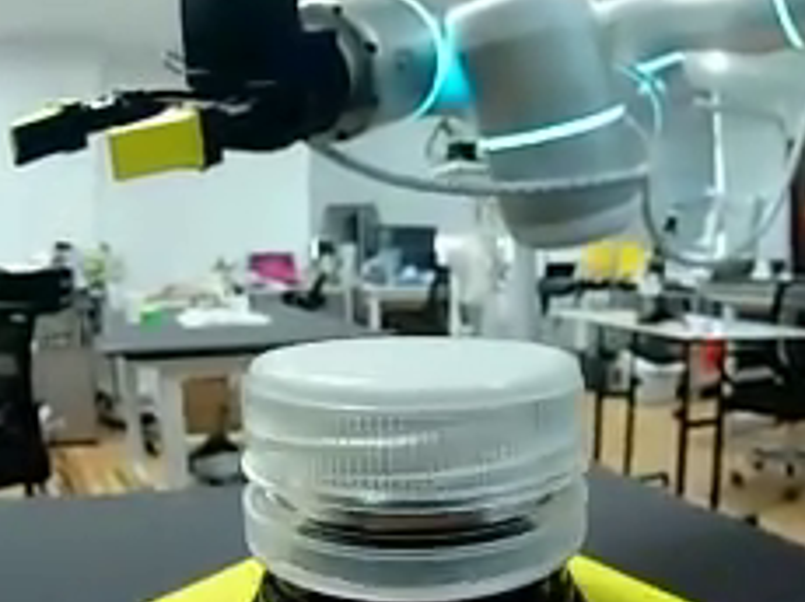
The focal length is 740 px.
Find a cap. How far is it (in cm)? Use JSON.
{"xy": [414, 460], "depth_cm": 8.3}
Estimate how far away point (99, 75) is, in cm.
355.5
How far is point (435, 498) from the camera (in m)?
0.083
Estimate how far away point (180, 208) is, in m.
3.754
